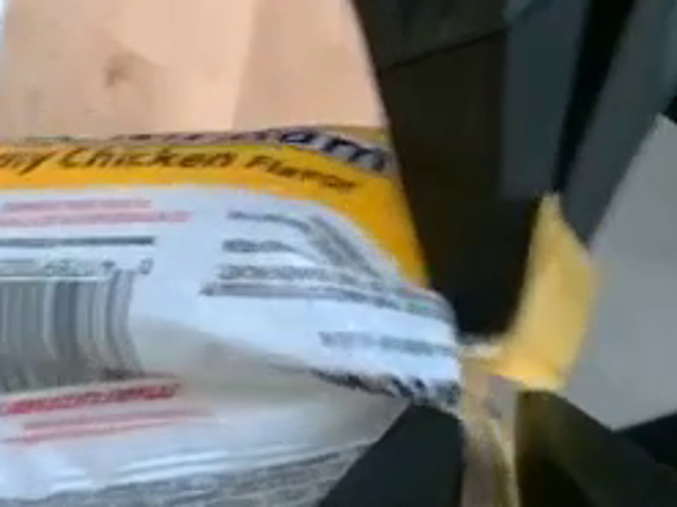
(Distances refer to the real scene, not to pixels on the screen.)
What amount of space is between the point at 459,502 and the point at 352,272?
0.124ft

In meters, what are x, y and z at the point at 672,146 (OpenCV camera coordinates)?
(0.973, -0.311, 2.525)

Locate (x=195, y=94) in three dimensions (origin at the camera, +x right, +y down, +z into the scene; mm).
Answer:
(-79, -89, 507)

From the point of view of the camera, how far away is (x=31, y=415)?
0.364 ft

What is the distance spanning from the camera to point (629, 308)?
7.194 ft

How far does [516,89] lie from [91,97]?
39.7 centimetres

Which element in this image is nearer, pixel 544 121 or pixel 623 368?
pixel 544 121

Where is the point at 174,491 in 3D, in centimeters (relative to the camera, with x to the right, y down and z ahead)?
(-2.0, 2.9, 10.9)

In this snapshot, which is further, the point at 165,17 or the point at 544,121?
the point at 165,17

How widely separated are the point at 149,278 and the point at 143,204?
1.1 centimetres

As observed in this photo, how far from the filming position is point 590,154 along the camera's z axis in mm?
109

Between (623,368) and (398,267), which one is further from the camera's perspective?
(623,368)

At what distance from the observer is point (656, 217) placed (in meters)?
2.372

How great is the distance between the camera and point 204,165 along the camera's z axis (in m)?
0.117

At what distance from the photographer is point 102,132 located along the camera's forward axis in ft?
1.525

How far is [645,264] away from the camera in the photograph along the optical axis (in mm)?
2287

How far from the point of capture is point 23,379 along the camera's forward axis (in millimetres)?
111

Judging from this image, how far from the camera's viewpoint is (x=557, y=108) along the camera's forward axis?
105 mm

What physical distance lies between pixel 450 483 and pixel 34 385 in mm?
57

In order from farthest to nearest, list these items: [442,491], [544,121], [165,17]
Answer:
[165,17] → [544,121] → [442,491]

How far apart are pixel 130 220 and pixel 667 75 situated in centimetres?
7.1

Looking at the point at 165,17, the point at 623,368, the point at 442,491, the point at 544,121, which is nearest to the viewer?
the point at 442,491
